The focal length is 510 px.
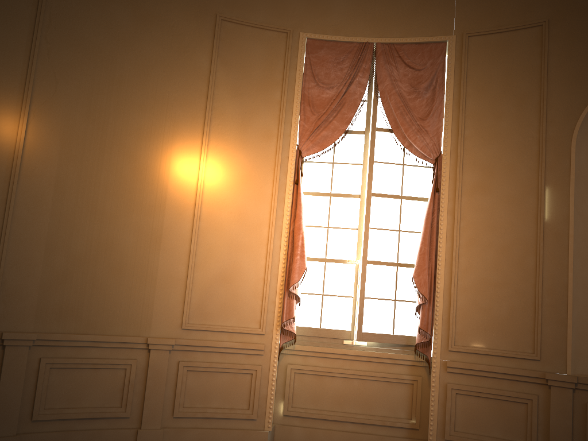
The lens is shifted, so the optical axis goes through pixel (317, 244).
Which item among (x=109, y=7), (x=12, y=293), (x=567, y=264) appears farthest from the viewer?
(x=109, y=7)

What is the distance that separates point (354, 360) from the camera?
15.0ft

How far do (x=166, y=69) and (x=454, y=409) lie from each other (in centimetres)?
374

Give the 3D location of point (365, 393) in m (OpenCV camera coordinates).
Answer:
(0.43, 1.33, 4.54)

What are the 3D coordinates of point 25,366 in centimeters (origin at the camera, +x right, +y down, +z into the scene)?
(-209, 87, 364)

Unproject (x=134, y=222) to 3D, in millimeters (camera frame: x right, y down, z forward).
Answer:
(-1496, -176, 4166)

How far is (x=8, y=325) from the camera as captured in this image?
3.63 metres

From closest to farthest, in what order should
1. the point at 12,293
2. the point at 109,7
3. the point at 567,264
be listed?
the point at 12,293, the point at 567,264, the point at 109,7

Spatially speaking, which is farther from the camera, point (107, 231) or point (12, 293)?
point (107, 231)

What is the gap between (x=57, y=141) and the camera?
389 centimetres

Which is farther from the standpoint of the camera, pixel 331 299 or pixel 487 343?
pixel 331 299

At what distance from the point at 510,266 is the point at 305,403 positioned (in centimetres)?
214

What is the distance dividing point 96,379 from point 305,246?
196 centimetres

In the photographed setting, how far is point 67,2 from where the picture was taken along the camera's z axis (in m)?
3.98

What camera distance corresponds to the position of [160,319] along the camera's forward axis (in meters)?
4.19

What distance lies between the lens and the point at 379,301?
14.9 ft

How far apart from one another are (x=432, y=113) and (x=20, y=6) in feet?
11.0

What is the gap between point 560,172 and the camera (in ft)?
13.3

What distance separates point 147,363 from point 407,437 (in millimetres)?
2309

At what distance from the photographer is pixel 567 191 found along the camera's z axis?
400 centimetres

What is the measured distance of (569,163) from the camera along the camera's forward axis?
158 inches

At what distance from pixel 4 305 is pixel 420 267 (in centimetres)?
318

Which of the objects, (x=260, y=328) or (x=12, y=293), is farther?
(x=260, y=328)
